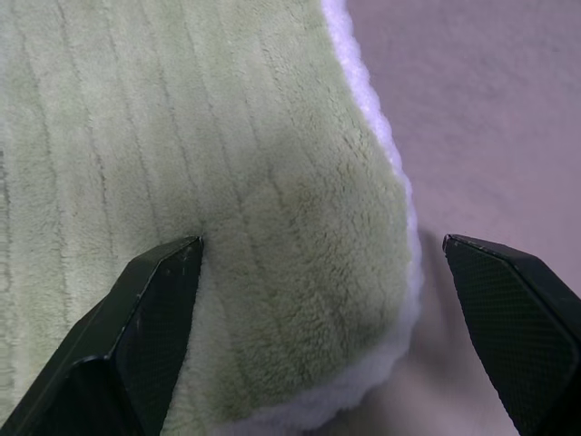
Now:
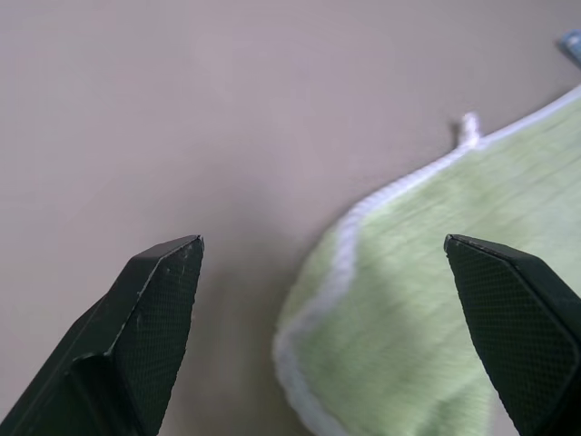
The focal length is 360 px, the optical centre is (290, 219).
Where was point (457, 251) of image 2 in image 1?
on the gripper
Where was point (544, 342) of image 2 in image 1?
on the gripper
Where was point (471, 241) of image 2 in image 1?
on the gripper
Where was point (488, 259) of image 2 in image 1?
on the gripper
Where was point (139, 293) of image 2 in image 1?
on the gripper
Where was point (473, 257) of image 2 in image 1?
on the gripper
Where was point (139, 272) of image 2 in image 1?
on the gripper
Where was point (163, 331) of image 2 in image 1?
on the gripper
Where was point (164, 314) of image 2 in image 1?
on the gripper
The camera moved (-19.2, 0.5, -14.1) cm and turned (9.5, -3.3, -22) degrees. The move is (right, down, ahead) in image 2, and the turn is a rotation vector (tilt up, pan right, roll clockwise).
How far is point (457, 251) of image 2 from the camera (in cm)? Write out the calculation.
In image 1: it moves with the camera, so can't triangulate
Depth by eye ≈ 9.7 cm
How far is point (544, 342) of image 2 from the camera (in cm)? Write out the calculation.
In image 1: it moves with the camera, so can't triangulate
Depth by eye ≈ 6.3 cm
